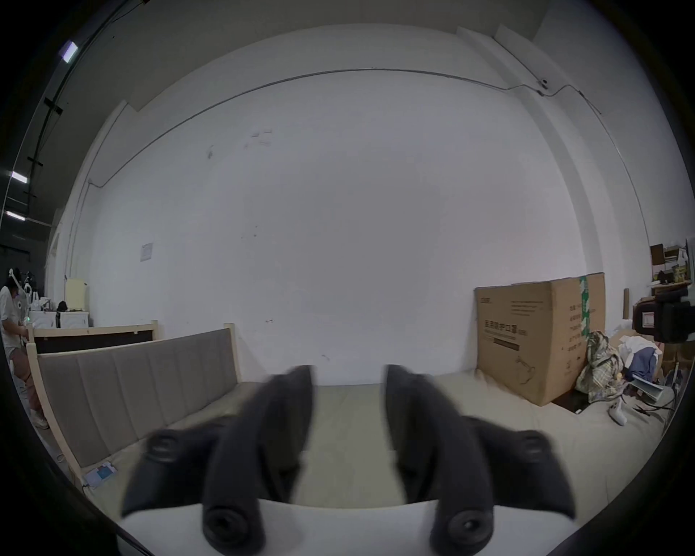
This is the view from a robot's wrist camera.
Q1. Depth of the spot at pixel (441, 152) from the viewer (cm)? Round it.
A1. 117 centimetres

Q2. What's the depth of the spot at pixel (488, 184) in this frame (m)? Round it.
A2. 1.13 metres

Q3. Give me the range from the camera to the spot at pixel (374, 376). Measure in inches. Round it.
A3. 43 inches

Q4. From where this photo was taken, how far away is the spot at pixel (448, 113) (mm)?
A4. 1195 millimetres

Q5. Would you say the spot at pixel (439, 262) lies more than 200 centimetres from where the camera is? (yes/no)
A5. no

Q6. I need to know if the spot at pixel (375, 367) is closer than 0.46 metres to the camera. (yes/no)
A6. no

